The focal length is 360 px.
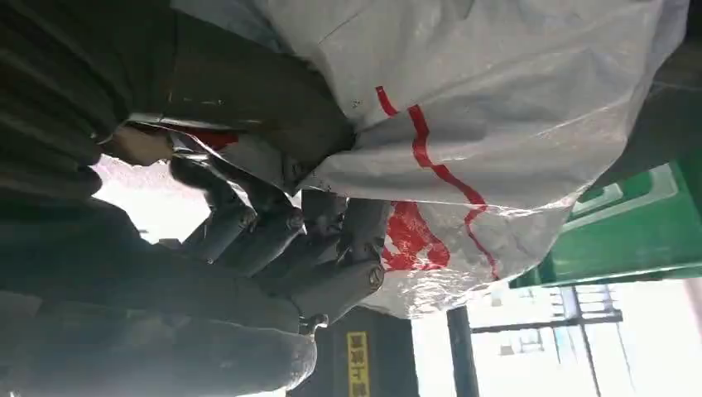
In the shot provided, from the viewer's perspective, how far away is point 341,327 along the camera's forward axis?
40.7cm

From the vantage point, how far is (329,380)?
0.39 m

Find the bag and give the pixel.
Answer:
[497,99]

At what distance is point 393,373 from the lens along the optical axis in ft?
1.33
